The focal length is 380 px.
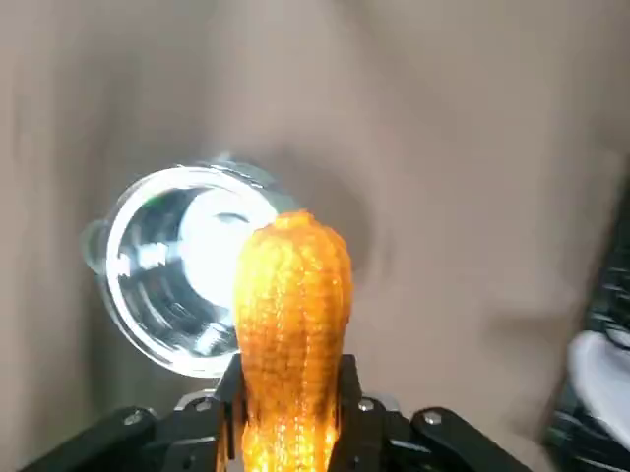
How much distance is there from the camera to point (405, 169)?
19.62 inches

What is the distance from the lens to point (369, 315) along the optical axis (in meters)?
0.53

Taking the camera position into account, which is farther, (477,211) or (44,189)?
(44,189)

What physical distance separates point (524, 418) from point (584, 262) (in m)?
0.22

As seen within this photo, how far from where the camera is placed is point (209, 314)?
1.600 feet

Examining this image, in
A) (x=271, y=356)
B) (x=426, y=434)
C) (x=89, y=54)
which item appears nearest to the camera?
(x=426, y=434)

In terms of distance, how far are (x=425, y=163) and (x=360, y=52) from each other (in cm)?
16.8

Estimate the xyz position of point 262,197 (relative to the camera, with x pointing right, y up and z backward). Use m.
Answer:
(-0.058, 0.043, -0.408)

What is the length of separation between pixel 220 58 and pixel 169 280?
312 millimetres

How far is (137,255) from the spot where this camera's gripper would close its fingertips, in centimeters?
35.9

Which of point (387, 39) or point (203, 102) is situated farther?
point (203, 102)

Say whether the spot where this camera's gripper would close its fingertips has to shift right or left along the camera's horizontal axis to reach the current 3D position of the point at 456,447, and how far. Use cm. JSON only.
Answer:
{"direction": "right", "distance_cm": 4.2}

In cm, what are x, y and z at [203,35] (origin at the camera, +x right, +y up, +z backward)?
(-15.8, 28.2, -52.9)

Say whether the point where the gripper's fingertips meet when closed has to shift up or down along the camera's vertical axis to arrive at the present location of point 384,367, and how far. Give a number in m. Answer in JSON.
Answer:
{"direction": "down", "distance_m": 0.126}

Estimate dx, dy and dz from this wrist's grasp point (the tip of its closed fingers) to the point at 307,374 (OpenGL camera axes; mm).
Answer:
(6, 10, 30)

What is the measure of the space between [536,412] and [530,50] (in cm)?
46.2

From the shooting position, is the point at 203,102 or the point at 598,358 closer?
the point at 598,358

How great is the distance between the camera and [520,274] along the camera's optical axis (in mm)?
486

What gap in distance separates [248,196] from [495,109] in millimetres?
324

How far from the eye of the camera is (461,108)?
0.48 metres

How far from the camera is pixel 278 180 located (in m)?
0.53

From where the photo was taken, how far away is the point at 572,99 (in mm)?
457

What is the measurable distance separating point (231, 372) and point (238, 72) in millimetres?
486

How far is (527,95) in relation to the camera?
0.47 m

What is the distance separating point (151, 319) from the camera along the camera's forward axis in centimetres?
45.6

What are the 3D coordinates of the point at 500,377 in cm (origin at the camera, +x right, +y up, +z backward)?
(24.5, -18.6, -50.3)

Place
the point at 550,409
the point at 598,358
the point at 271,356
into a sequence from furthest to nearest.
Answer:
the point at 550,409, the point at 598,358, the point at 271,356
